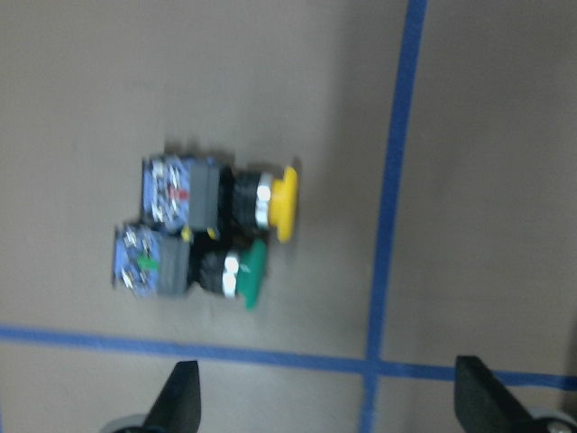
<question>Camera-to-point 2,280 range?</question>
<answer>25.7 cm</answer>
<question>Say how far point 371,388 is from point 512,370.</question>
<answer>8.8 cm</answer>
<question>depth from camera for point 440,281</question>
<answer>25.2 cm</answer>
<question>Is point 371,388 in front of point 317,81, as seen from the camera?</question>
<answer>no</answer>
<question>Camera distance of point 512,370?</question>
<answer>26.1 cm</answer>
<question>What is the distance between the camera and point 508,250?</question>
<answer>24.8 cm</answer>
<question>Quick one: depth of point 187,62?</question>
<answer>23.0 cm</answer>
